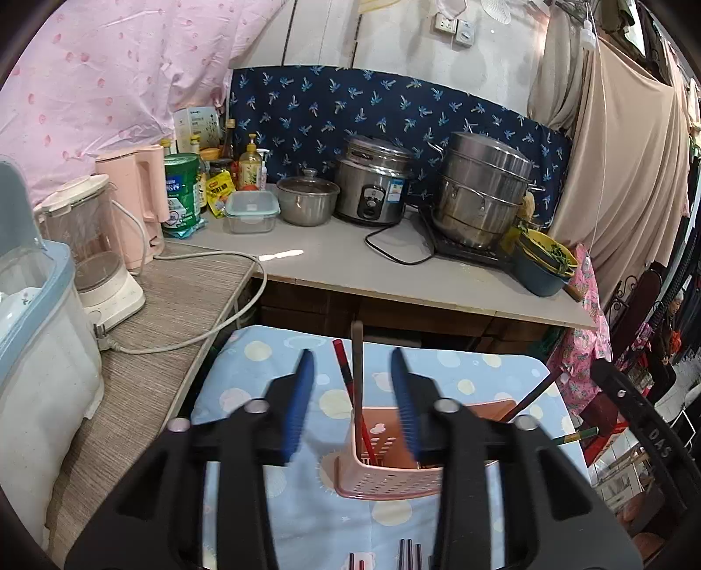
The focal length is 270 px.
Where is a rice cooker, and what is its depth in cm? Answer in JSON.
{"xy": [373, 172], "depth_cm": 72.2}
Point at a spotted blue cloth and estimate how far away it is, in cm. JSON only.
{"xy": [242, 372], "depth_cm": 38.6}
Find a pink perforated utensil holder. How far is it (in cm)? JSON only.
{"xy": [400, 478], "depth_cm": 19.7}
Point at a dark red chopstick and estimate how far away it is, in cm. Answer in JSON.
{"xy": [349, 379], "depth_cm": 20.1}
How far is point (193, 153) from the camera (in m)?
0.562
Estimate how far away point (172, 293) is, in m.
0.405
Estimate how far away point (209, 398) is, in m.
0.334
